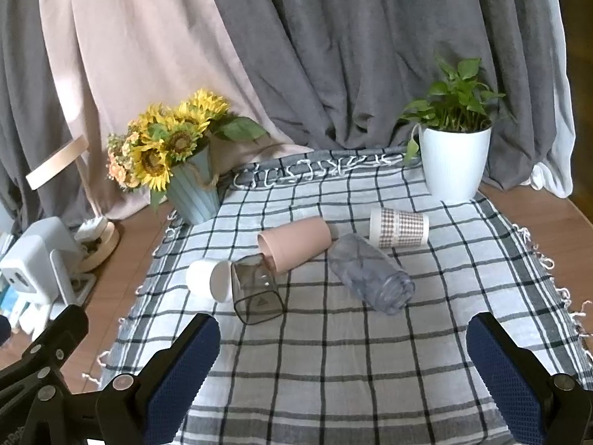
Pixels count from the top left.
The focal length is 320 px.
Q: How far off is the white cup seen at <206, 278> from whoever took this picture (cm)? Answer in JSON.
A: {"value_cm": 43.0}
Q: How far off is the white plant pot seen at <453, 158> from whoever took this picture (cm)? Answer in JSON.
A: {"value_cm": 52.6}
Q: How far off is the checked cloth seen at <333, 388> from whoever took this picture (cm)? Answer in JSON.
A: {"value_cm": 33.7}
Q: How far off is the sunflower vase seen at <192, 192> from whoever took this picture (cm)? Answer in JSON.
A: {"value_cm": 60.6}
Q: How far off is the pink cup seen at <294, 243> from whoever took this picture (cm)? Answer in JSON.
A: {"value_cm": 47.8}
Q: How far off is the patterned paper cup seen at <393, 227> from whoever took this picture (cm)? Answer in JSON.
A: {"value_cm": 48.1}
